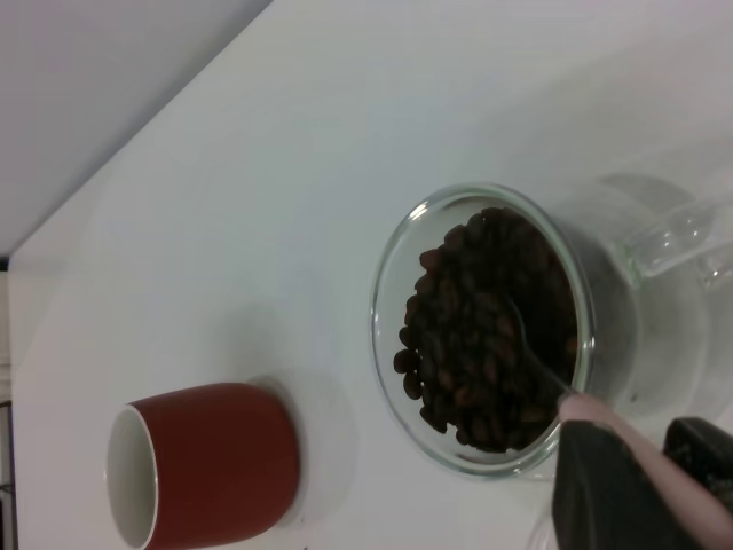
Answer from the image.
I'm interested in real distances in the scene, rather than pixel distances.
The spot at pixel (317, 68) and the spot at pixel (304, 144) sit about 4 centimetres from each other.
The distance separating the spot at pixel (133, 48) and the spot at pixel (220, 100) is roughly 8 centimetres.
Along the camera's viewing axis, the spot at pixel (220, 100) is 49 centimetres out.
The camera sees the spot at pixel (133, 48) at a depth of 50 centimetres.
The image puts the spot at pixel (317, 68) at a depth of 40 centimetres.
